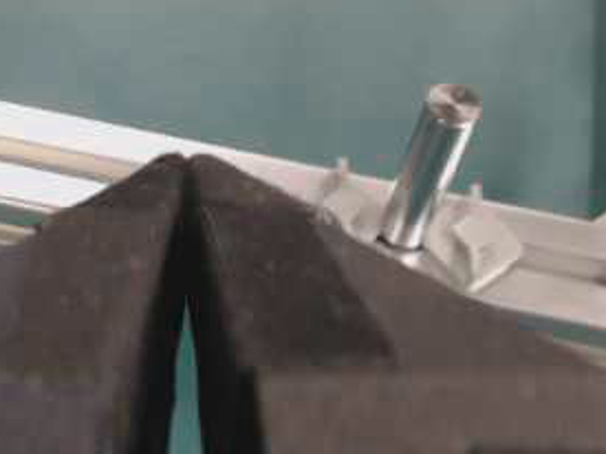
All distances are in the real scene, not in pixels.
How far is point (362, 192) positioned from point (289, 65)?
0.220 ft

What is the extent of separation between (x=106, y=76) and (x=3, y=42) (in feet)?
0.103

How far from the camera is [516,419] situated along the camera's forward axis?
7.9cm

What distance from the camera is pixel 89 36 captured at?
39.5 cm

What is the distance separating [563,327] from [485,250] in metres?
0.026

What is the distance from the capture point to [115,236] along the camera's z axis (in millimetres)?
113

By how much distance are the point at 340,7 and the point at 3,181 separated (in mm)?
128

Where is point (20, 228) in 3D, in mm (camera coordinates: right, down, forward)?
(-70, 0, 344)

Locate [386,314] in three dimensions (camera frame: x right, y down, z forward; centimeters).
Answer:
(0.6, 0.6, 9.6)

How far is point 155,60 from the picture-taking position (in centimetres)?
39.4

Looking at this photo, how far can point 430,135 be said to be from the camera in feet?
1.011

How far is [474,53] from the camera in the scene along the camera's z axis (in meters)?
0.415

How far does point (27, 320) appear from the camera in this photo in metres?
0.092

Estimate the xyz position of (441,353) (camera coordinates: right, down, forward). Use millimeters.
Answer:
(9, 8, 89)

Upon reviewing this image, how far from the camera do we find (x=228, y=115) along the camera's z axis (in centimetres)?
38.8

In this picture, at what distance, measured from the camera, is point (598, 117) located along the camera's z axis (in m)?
0.411
